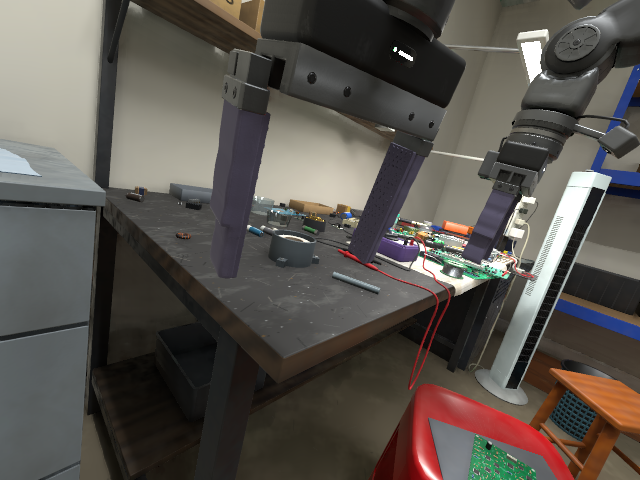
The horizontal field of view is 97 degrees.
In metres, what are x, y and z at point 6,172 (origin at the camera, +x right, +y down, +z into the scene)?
(-0.354, -0.076, 0.319)

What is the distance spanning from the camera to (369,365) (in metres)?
1.443

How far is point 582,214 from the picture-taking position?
1.264 m

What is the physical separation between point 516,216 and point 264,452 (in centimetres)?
145.0

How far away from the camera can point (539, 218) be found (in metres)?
2.137

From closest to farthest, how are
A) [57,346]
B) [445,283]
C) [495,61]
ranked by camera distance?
[57,346], [445,283], [495,61]

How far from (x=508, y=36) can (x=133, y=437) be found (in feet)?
10.739

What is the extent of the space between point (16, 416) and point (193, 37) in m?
0.939

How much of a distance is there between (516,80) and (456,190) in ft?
3.043

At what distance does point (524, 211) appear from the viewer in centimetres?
133.9

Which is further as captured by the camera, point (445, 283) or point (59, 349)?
point (445, 283)

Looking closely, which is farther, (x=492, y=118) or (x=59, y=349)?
(x=492, y=118)

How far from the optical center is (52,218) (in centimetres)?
32.3

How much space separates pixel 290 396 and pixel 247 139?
1.200 metres

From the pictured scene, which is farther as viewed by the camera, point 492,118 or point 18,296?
point 492,118

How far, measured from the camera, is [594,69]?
317 mm

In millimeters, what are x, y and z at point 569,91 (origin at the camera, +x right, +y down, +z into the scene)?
(289, -172, 327)

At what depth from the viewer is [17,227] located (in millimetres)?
305

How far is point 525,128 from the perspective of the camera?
0.356m

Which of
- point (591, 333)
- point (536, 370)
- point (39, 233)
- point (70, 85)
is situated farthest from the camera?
point (591, 333)

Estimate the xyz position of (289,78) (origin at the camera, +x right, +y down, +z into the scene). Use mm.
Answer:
(-13, -68, 120)

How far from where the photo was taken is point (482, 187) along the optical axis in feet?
7.833

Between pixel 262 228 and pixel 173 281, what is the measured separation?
0.269 m
